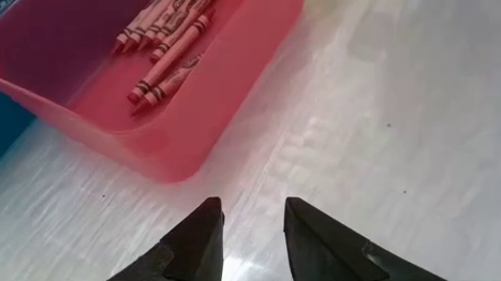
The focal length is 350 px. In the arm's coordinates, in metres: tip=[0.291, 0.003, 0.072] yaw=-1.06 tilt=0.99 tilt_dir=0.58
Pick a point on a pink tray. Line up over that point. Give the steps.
Pink tray: at (40, 50)
Spot straight below the gripper: (257, 280)
Error right in the picture ~ -0.120 m
Error up in the picture ~ 0.123 m
Picture right, in the arm's axes = (cos(yaw), sin(yaw)) = (cos(-1.06), sin(-1.06)) = (0.489, -0.872)
Picture up, in the arm's axes = (-sin(yaw), cos(yaw)) = (0.872, 0.489)
Move = error right * picture right + error up * picture up = -0.120 * (0.489, -0.872) + 0.123 * (0.872, 0.489) = (0.049, 0.165) m
Goal = tip + move = (0.291, 0.003) + (0.049, 0.165) = (0.340, 0.168) m
Distance to move = sqrt(0.049**2 + 0.165**2) = 0.172 m
Lined up before the move (within 0.02 m)? 0.172 >= 0.02, so no
